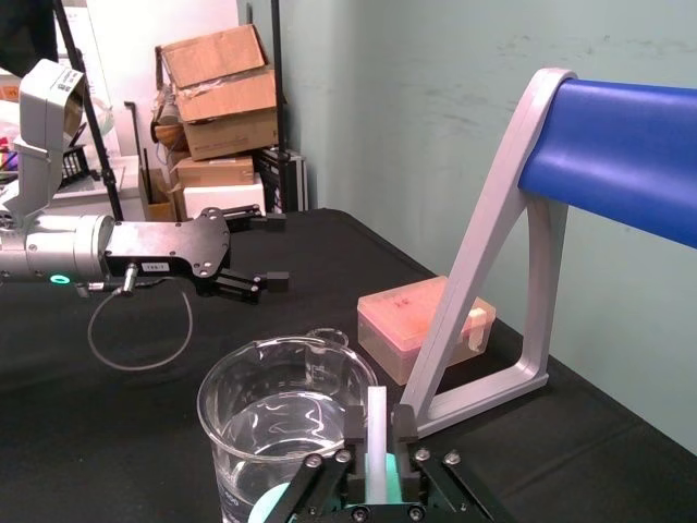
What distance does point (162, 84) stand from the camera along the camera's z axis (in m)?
1.751

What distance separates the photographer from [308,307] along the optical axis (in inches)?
20.80

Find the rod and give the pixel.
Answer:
(376, 418)

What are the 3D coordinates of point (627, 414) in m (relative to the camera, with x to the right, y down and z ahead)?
(0.245, 0.130, 0.379)

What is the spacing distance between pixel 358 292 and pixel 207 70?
1447mm

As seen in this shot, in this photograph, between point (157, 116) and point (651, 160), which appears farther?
point (157, 116)

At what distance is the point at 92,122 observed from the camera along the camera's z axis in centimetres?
98.2

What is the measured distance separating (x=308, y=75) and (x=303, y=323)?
1.344 metres

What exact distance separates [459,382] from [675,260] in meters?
0.393

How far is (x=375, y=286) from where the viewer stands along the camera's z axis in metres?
0.584

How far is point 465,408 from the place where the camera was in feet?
1.186

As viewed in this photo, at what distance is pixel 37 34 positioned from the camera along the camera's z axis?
0.981 m

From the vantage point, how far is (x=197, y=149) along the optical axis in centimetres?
175.4

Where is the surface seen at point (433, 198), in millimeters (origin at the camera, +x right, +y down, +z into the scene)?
(197, -169, 1043)

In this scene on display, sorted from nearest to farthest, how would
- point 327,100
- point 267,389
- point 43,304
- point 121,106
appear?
point 267,389, point 43,304, point 327,100, point 121,106

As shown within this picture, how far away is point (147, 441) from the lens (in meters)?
0.340

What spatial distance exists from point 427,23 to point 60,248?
2.912 feet

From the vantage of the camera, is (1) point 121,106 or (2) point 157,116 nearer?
(2) point 157,116
